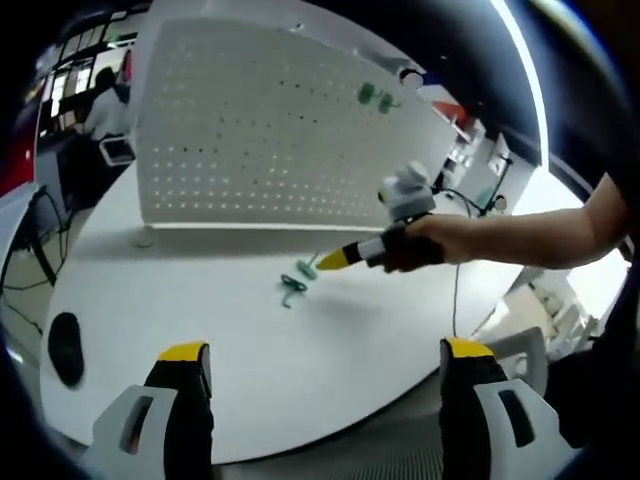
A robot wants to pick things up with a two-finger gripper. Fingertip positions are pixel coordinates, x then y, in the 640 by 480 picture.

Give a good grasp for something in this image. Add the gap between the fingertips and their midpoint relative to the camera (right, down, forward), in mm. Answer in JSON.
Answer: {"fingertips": [[295, 301], [301, 277]], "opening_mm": 53, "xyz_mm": [-38, 69, 326]}

